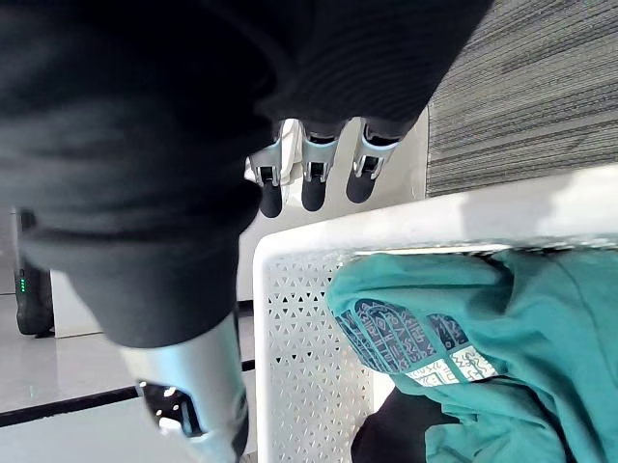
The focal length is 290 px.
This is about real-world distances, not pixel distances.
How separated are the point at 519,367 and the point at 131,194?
0.219 meters

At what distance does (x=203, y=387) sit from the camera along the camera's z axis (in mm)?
69

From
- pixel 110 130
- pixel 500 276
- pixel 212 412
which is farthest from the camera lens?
pixel 500 276

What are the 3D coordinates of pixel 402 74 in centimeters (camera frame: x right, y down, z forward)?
(2.2, -3.7, 6.3)

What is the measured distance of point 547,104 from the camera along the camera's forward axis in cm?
57.5

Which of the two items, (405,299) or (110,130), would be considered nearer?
(110,130)

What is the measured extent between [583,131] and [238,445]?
75.3cm

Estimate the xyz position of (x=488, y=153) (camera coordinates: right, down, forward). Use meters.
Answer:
(0.429, -0.207, 0.672)

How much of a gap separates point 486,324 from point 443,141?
696 mm

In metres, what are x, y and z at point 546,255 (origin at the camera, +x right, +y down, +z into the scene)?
(0.147, 0.007, 0.175)

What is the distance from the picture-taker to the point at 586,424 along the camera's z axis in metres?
0.153

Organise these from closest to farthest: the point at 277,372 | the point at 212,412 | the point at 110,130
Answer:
the point at 110,130
the point at 212,412
the point at 277,372

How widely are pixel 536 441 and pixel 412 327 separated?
0.094m

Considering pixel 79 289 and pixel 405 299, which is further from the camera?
pixel 405 299

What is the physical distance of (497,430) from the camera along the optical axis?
0.200m

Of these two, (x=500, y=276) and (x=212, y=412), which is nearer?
(x=212, y=412)

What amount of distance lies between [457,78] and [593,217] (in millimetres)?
778

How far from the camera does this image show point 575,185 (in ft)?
0.345

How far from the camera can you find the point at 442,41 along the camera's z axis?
0.057 metres

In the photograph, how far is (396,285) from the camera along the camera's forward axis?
23.6cm

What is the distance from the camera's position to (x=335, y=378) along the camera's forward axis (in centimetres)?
29.5

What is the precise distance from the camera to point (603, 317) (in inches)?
5.71

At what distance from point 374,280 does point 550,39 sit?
67.4 centimetres
